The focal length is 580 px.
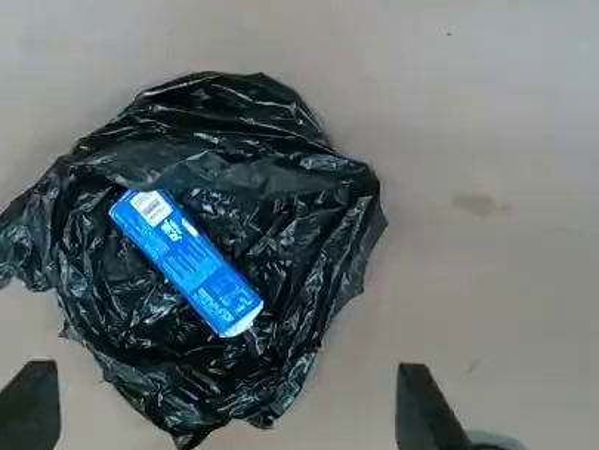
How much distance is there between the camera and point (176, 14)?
0.557m

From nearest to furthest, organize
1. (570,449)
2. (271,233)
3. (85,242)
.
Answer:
(85,242) → (271,233) → (570,449)

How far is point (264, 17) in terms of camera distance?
0.573 meters

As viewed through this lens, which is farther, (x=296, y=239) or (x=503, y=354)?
(x=503, y=354)

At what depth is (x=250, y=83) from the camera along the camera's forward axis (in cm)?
56.8

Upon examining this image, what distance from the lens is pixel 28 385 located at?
12.9 centimetres

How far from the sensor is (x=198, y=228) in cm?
57.4

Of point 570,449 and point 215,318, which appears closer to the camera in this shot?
point 215,318

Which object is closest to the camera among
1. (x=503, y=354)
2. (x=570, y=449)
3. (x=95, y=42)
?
(x=95, y=42)

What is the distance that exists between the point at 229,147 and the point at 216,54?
0.326ft

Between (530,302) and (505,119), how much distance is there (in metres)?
0.229

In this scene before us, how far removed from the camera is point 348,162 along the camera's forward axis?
23.49 inches

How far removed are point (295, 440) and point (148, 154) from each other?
1.410 ft

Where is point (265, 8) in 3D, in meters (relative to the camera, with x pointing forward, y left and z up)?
(0.571, 0.035, 0.221)

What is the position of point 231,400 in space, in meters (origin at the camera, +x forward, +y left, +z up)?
(0.623, 0.074, -0.187)

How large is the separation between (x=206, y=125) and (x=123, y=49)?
0.115 m

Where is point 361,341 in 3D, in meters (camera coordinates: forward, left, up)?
(0.699, -0.072, -0.137)

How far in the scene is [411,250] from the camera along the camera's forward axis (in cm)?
67.6

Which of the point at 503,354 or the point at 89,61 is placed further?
the point at 503,354

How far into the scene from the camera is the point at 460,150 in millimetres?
653

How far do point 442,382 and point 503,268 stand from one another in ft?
0.524

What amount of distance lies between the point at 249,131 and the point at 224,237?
0.409ft

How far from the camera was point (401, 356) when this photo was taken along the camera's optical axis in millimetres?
713
